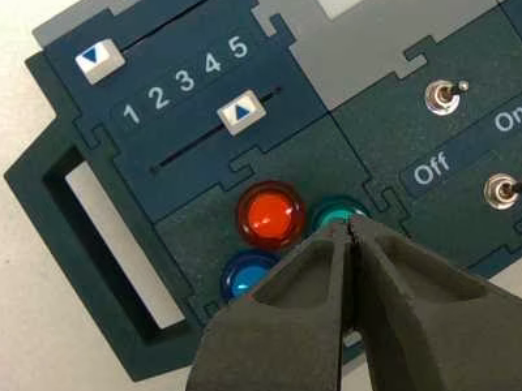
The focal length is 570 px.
Q: will need to grip the red button located at [272, 207], how wide is it
(in millimeters)
A: To fit around the red button located at [272, 207], the fingers should spread 31 millimetres.
